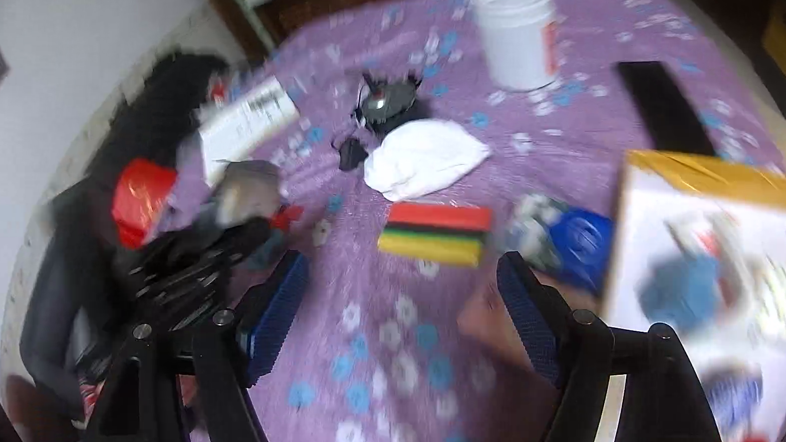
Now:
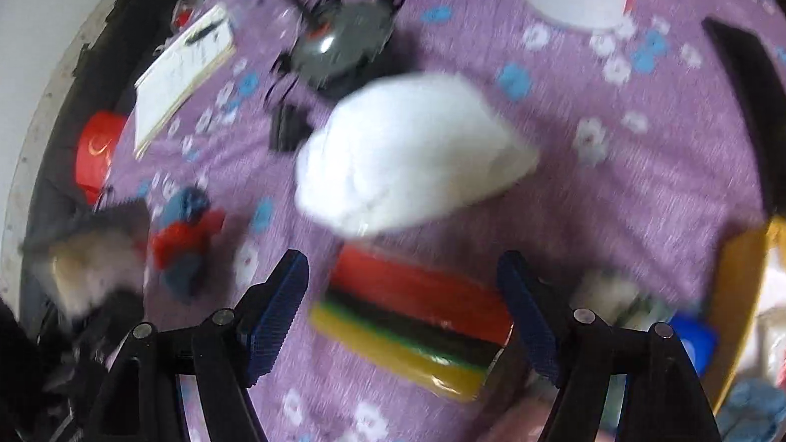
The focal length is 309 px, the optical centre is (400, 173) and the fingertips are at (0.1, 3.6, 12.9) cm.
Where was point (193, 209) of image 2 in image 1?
[276, 210]
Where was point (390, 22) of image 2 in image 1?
[414, 93]
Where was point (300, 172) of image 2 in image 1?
[367, 169]
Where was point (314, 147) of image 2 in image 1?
[376, 154]
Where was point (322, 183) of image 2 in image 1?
[382, 171]
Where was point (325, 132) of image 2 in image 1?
[382, 146]
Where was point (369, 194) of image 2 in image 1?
[408, 174]
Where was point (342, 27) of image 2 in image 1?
[389, 94]
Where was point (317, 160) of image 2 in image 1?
[379, 160]
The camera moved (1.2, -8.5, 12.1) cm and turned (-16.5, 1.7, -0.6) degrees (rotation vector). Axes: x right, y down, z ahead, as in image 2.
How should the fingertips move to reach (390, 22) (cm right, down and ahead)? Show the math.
Same point in image 1: (414, 93)
Lens distortion: too large to triangulate
Estimated depth ≈ 13.5 cm
Right of the camera ≈ -0.4 cm
Down from the camera ≈ -7.2 cm
Offset = (right, down, depth) - fingertips = (-0.4, -7.2, 13.5) - (0.1, 3.6, 12.9) = (-0.5, -10.8, 0.6) cm
Between the fingers? no
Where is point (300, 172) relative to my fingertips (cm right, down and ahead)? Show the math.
Same point in image 1: (367, 169)
Lens distortion: small
With the camera's turn undone = (367, 169) rotated by (16.5, -1.7, 0.6) degrees = (356, 76)
Shift in y = 76 - 172 = -96 px
Pixels from centre = 76 - 173 = -97 px
Depth = (focal length · move down - pixels from centre · move ahead) / shift = (309 · (-8.5) - (-97) · 12.1) / (-96) = (-2626.5 - (-1173.7)) / (-96) = -1452.8 / (-96) = 15.1 cm
Right of the camera ≈ -5.1 cm
Down from the camera ≈ 0.0 cm
Offset = (right, down, depth) - fingertips = (-5.1, 0.0, 15.1) - (0.1, 3.6, 12.9) = (-5.2, -3.6, 2.2) cm
Between the fingers? no
